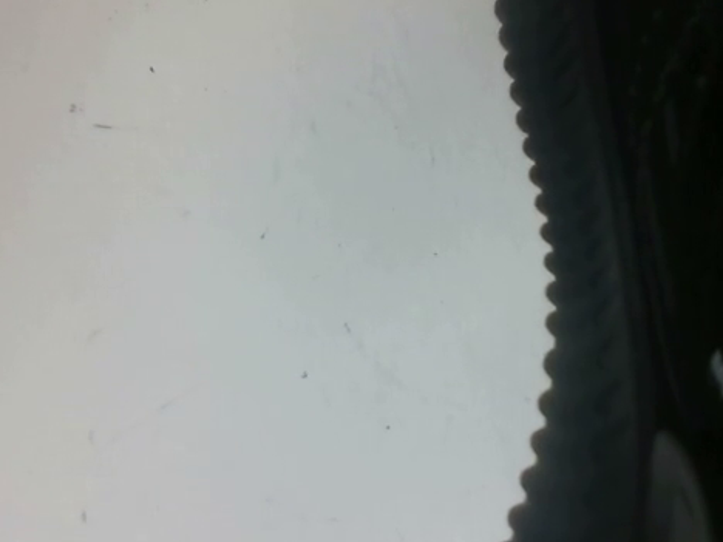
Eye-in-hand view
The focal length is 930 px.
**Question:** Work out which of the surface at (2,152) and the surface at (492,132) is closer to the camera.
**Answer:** That would be the surface at (2,152).

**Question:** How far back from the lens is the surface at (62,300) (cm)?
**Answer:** The depth is 33.2 centimetres.

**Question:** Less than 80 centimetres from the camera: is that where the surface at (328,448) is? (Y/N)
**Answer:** Y

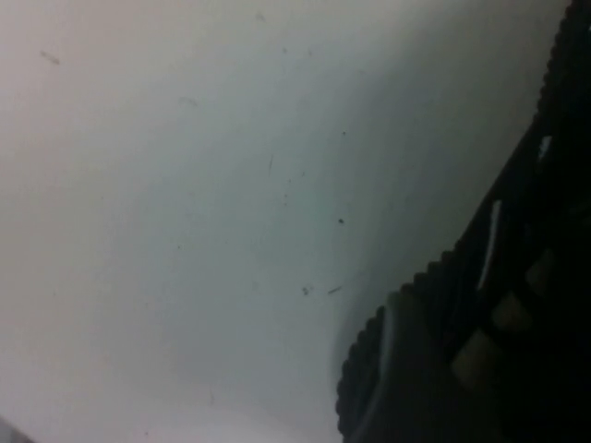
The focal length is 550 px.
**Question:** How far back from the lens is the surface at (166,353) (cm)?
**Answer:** The depth is 23.2 centimetres.

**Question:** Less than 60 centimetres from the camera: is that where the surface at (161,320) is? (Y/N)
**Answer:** Y

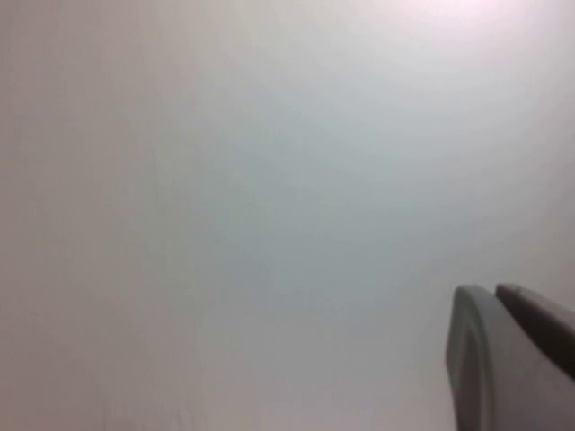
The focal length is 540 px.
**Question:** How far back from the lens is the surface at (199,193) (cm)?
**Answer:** The depth is 58.7 centimetres.

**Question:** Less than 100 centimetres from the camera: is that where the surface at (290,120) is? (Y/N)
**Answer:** Y

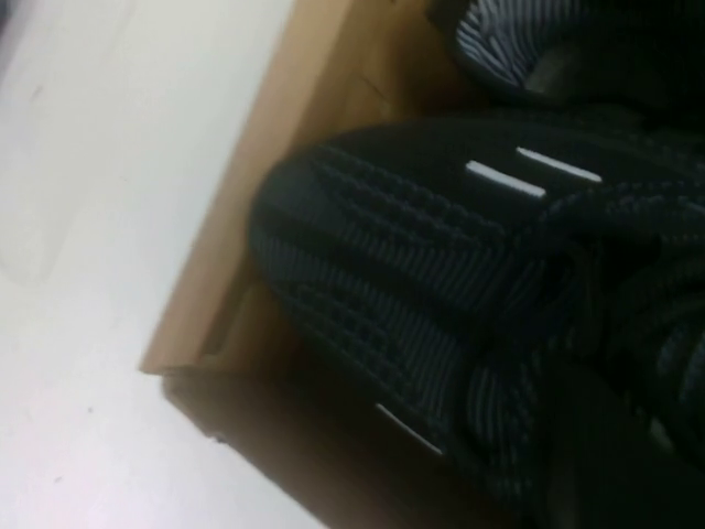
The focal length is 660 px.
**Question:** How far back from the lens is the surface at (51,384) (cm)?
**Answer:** The depth is 46.0 centimetres.

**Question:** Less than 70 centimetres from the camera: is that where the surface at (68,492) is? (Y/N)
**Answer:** Y

